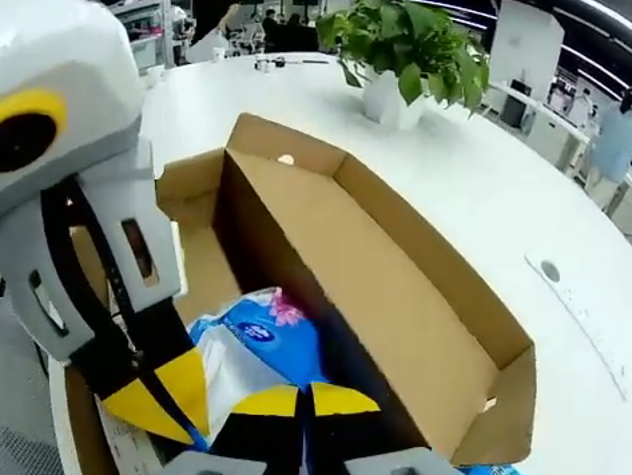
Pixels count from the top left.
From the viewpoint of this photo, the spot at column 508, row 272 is 29.2 cm away.
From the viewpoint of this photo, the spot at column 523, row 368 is 14.9 cm away.
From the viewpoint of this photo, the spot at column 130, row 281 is 8.7 cm away.
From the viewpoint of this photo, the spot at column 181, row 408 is 9.2 cm away.
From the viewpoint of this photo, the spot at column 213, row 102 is 63.8 cm away.
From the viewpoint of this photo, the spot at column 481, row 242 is 32.5 cm away.
